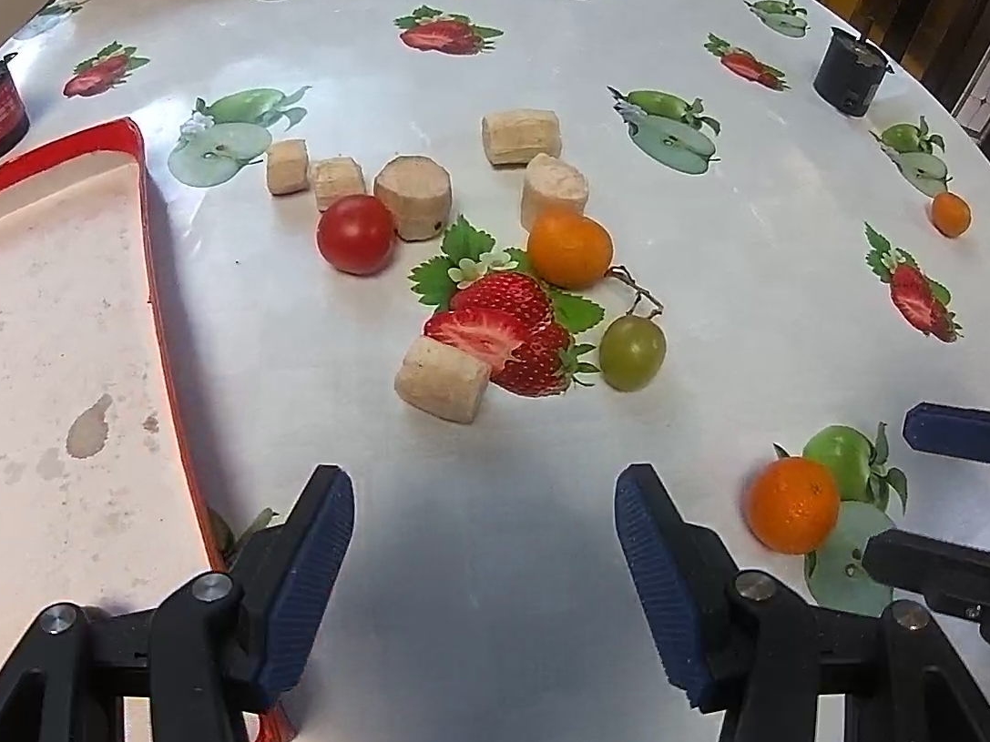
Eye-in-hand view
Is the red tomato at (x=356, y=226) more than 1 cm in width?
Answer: Yes.
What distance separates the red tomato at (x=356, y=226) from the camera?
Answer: 21.9 cm.
